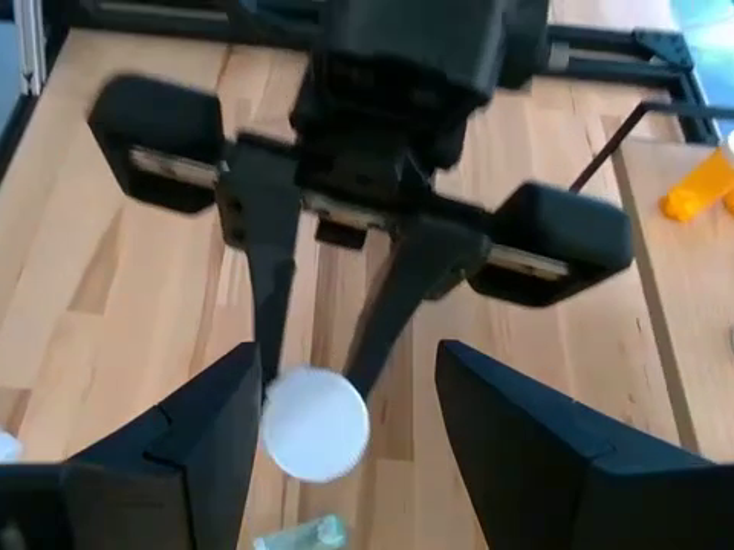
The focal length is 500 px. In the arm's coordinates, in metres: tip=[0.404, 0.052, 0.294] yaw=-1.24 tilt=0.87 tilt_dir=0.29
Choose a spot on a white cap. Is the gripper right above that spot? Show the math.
White cap: at (315, 425)
Going straight down, the gripper lands at: (347, 384)
Gap right in the image: about -0.008 m
Gap up in the image: about -0.009 m
Image right, in the arm's axes = (cos(yaw), sin(yaw)) = (cos(-1.24), sin(-1.24)) = (0.325, -0.946)
Image up, in the arm's axes = (-sin(yaw), cos(yaw)) = (0.946, 0.325)
Move = gap right * image right + gap up * image up = -0.008 * (0.325, -0.946) + (-0.009) * (0.946, 0.325) = (-0.011, 0.005) m
New position = tip + move = (0.404, 0.052) + (-0.011, 0.005) = (0.393, 0.057) m
Distance to move = sqrt((-0.011)^2 + 0.005^2) = 0.012 m
Lined up (within 0.02 m)? 0.012 < 0.02, so yes
